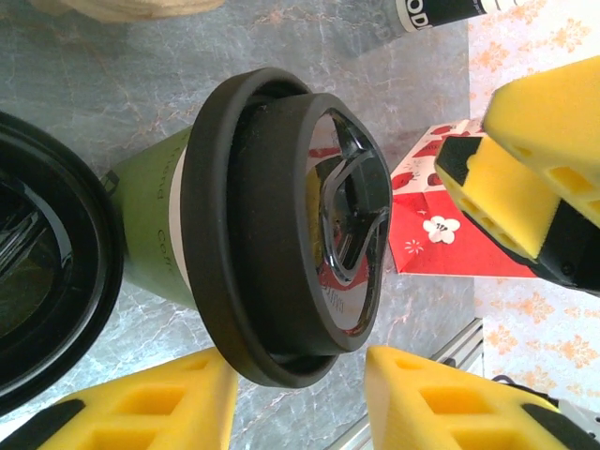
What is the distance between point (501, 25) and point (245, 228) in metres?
0.867

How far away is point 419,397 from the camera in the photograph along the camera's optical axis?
0.215 feet

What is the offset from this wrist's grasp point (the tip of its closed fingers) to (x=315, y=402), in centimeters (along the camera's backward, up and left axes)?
(-21.9, -11.6, -1.6)

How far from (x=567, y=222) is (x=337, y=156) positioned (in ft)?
0.390

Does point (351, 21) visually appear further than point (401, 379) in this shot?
Yes

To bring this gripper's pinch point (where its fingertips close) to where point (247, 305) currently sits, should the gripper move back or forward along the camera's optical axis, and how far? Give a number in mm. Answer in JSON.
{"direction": "back", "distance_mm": 17}

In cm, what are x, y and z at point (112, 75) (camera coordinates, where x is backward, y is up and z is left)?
(-18.4, 7.6, 9.2)

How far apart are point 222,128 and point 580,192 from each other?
3.83 inches

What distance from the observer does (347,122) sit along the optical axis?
11.1 cm

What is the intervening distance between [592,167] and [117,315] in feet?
0.647

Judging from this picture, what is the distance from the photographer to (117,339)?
7.27 inches

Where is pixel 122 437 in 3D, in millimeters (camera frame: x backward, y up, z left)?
(-58, -34, 28)

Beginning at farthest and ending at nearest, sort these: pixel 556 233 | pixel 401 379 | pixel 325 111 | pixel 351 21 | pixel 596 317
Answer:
pixel 596 317 > pixel 351 21 > pixel 556 233 > pixel 325 111 > pixel 401 379

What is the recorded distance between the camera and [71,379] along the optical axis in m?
0.168

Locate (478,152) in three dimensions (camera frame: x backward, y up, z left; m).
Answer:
(-0.161, 0.032, -0.080)

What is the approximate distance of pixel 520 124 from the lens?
0.102 metres

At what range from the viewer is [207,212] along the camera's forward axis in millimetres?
69

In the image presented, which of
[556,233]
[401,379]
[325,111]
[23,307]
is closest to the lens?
[401,379]

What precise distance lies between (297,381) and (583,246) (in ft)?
0.483

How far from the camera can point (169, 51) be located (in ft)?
0.686

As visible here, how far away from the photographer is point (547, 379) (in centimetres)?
69.0

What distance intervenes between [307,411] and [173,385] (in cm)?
26.6

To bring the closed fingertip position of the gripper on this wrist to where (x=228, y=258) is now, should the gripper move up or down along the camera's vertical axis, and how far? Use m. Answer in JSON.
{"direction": "up", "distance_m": 0.029}

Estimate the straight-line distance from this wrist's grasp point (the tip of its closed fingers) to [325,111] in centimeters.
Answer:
6.4

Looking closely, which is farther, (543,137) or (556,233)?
(556,233)

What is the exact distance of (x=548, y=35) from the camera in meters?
0.675

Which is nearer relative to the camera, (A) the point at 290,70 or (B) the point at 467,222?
(A) the point at 290,70
